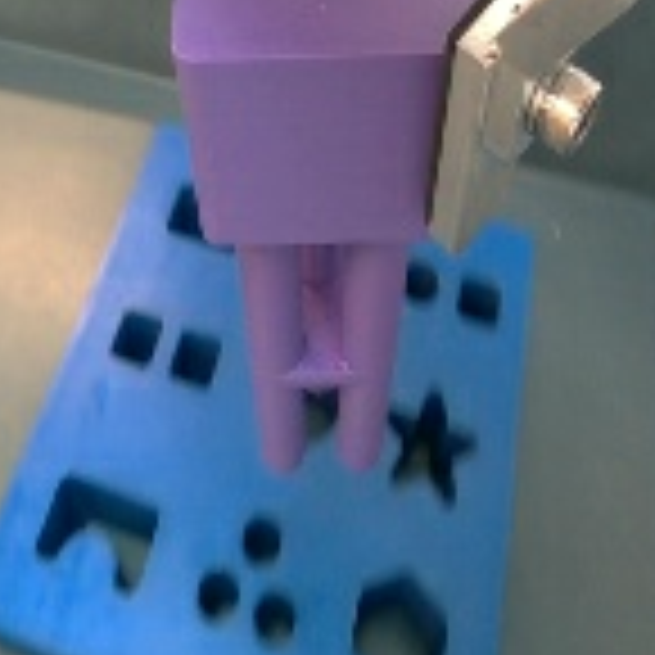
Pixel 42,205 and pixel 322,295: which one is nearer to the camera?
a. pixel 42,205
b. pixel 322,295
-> b
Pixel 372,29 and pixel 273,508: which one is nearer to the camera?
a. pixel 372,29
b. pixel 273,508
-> a
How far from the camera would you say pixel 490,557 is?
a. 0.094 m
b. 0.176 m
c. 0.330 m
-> c
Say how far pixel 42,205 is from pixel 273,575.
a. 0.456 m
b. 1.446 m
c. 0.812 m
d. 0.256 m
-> d
